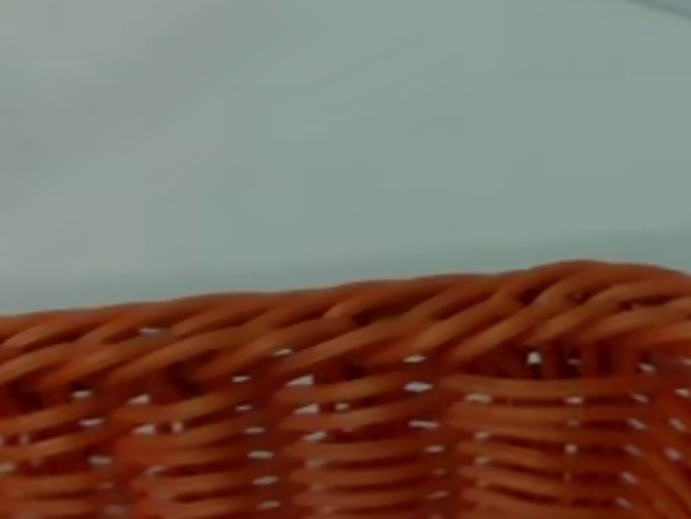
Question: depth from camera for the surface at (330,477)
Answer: 29.7 cm

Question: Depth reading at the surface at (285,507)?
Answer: 30.2 cm

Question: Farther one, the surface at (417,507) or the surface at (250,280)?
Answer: the surface at (250,280)

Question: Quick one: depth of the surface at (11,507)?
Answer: 30.6 cm

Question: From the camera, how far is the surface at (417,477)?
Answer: 29.6 cm

